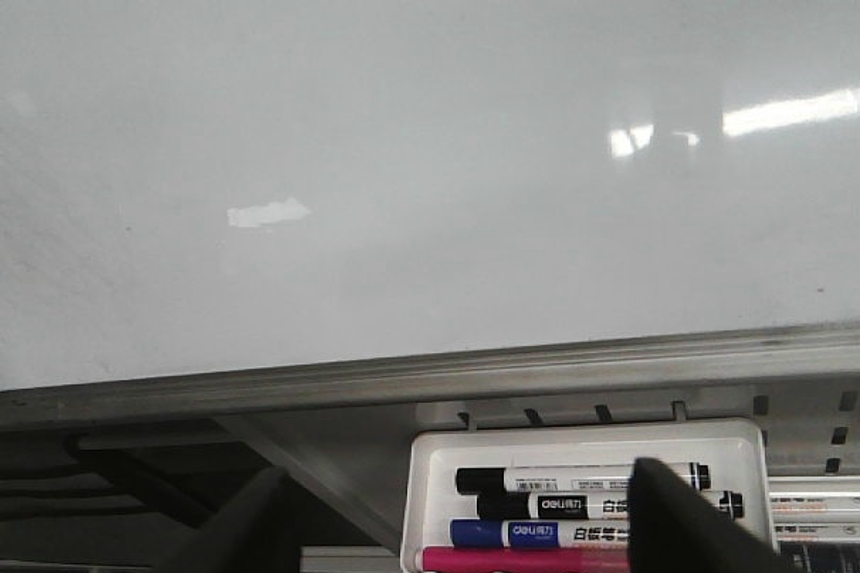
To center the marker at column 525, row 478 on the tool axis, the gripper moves 0.041 metres to the right and 0.153 metres down.
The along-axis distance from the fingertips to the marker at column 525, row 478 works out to 0.246 metres.
